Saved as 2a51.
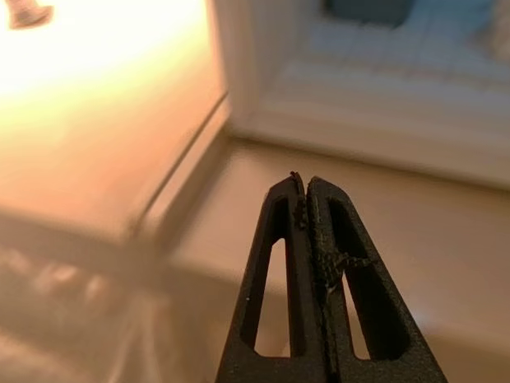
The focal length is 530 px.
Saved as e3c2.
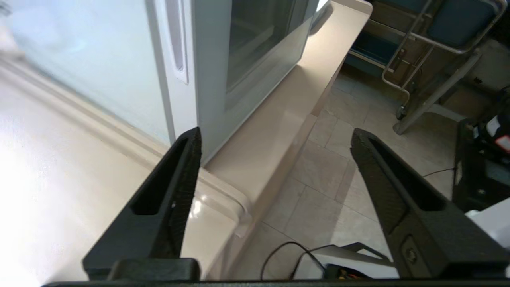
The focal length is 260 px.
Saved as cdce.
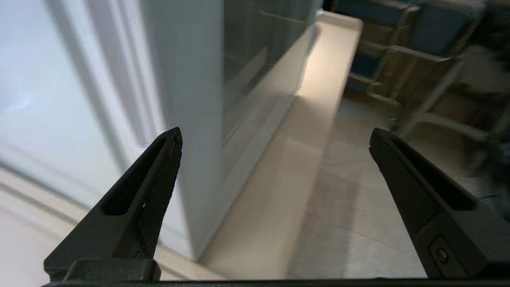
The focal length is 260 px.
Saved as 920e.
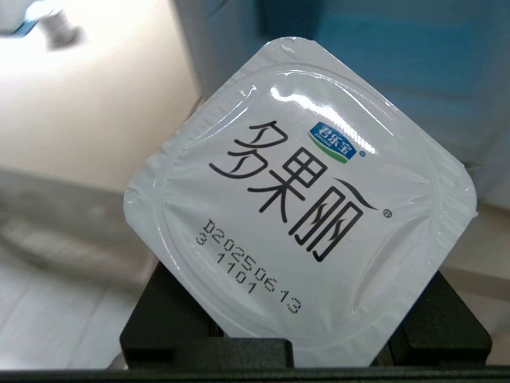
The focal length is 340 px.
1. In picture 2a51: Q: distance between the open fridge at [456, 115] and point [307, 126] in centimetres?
Around 11.9 cm.
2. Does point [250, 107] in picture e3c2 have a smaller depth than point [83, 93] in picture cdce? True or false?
False.
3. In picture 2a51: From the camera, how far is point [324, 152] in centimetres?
Around 47.6 cm.
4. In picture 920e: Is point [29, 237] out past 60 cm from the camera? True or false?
True.
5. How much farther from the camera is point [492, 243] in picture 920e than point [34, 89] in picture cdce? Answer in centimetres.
23.2 cm.
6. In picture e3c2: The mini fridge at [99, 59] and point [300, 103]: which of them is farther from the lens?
Point [300, 103].
